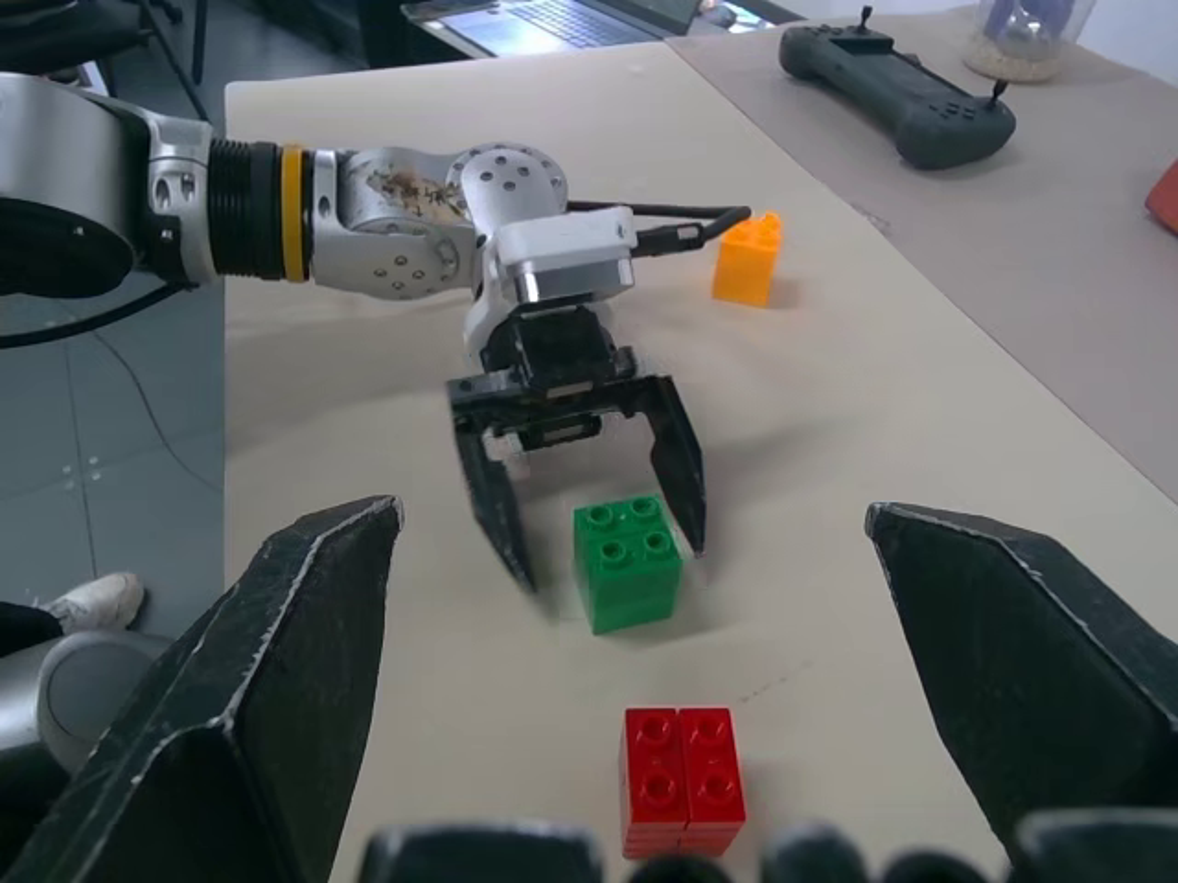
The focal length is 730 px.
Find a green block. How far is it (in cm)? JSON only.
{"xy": [623, 547], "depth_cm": 24.1}
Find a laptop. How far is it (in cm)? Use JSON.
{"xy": [534, 26], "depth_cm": 114.5}
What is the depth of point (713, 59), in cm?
65.1
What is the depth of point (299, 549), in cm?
7.6
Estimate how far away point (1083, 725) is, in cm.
6.4
